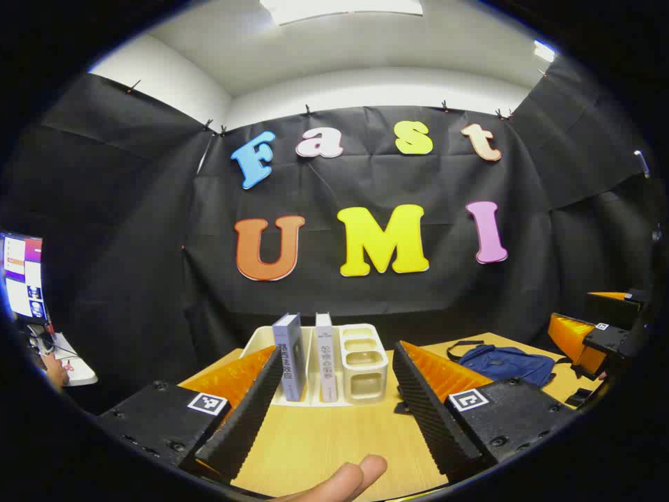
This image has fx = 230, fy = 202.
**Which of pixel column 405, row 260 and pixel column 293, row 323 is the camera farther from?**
pixel column 405, row 260

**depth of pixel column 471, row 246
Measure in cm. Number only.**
73.6

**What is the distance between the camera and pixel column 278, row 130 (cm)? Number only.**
96.7

